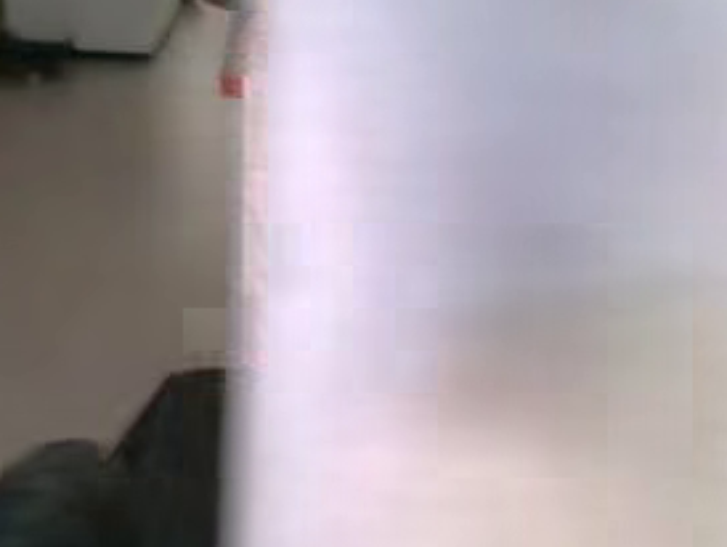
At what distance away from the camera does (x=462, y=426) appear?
56 millimetres

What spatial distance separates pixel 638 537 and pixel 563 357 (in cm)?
1.1

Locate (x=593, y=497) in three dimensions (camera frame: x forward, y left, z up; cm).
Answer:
(5.6, -1.2, -1.2)

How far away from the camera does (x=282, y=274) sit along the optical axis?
5.8 centimetres

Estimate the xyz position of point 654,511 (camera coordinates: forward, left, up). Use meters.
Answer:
(0.056, -0.015, -0.012)

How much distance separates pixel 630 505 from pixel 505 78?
2.3cm

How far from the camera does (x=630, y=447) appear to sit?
55mm

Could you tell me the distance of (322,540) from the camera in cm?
6.0

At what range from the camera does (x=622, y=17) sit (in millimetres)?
51

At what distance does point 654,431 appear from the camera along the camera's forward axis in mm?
55

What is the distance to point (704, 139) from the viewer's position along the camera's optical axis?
0.052m

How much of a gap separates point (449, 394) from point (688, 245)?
0.045 feet

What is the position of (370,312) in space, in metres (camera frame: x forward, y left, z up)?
(0.056, 0.000, -0.002)

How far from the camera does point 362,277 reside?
56 mm

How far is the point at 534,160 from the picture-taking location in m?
0.052
